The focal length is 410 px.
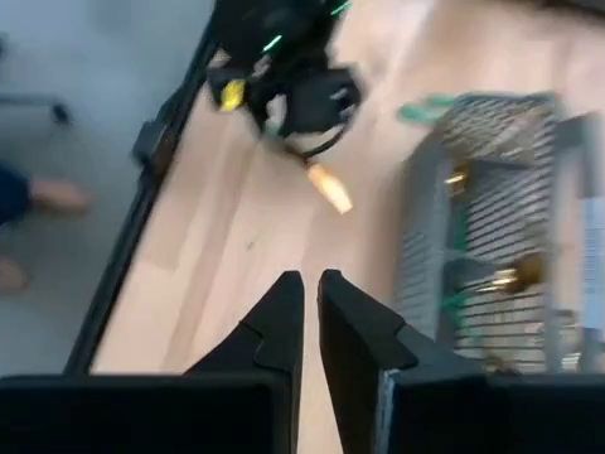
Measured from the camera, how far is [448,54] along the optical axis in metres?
0.611

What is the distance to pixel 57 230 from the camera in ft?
4.164

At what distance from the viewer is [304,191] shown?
20.49 inches

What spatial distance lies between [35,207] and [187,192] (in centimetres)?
106.3

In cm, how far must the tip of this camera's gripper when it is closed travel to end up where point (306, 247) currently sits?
39.0

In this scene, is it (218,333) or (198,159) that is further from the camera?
(198,159)

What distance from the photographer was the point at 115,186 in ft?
4.375

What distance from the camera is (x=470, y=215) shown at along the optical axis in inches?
20.18

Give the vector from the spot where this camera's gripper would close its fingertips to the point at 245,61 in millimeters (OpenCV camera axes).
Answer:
(-51, -160, 239)

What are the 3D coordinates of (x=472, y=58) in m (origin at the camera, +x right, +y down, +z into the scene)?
(0.244, -0.244, 0.616)

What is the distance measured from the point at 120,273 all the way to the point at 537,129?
1.532 ft

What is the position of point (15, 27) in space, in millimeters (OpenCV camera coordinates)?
(-1089, -760, 1468)

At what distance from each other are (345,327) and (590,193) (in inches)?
13.35

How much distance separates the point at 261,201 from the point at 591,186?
0.325 m

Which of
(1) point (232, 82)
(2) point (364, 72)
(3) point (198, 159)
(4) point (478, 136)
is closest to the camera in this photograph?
(1) point (232, 82)

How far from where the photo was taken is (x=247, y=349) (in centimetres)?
6.5

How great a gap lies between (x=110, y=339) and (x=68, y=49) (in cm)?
145.6

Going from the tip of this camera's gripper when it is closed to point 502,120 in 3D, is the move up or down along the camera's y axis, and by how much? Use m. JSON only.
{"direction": "up", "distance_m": 0.130}

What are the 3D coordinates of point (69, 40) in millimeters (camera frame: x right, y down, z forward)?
(-880, -703, 1480)

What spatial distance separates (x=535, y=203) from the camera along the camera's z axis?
40.3 centimetres

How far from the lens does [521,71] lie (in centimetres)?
62.0

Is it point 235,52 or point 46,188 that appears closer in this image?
point 235,52

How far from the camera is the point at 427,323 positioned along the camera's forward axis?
1.194ft

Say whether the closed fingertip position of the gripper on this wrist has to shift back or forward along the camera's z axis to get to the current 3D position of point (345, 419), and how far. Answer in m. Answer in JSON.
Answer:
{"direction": "back", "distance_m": 0.025}

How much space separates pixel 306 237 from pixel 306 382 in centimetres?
16.6

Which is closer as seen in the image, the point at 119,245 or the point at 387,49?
the point at 119,245

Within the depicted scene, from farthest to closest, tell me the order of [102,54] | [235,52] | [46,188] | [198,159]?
[102,54] > [46,188] > [198,159] > [235,52]
